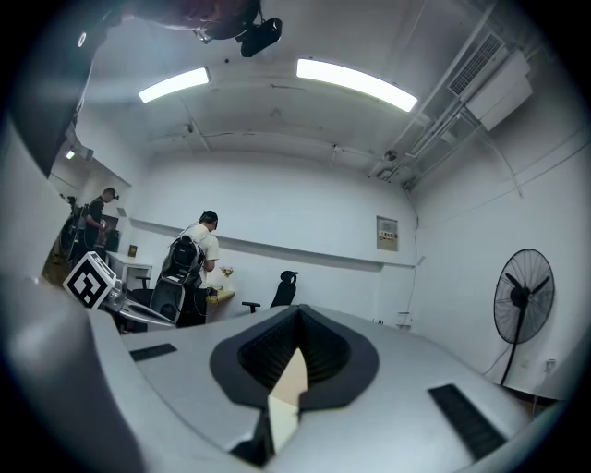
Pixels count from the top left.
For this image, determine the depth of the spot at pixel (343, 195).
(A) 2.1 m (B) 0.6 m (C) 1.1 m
(A) 2.1 m
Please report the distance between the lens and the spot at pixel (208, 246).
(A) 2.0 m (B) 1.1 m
(B) 1.1 m
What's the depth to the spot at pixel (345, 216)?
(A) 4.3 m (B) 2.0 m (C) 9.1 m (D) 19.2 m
(B) 2.0 m
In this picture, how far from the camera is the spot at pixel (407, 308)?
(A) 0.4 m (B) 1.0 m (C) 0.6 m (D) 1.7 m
(D) 1.7 m
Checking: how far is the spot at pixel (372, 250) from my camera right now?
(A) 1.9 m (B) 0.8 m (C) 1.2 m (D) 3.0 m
(A) 1.9 m
